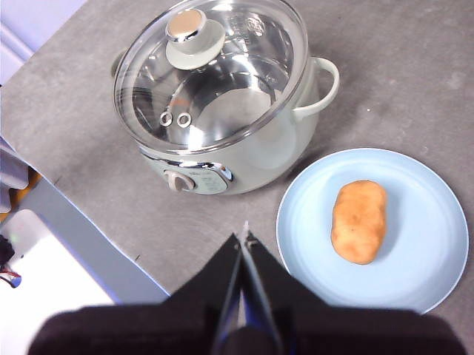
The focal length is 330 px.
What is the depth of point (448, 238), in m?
0.363
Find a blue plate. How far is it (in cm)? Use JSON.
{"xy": [417, 268], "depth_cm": 36.2}
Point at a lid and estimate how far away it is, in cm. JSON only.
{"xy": [242, 48], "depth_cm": 47.3}
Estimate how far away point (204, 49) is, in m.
0.357
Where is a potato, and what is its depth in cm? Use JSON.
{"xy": [359, 227], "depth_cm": 34.6}
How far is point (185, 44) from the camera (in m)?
0.346
